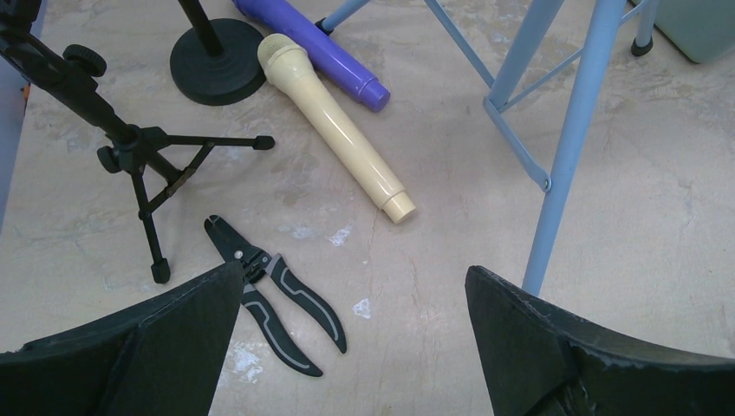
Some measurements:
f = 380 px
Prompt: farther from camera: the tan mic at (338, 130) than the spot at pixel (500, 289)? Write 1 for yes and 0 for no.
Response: 1

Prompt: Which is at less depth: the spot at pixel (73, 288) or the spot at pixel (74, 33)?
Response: The spot at pixel (73, 288)

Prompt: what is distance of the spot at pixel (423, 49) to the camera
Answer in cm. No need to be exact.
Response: Around 43cm

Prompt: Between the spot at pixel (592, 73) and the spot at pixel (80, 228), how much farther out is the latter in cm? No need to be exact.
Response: Around 16cm

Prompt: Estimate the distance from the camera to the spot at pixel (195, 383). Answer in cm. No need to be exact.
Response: Around 11cm

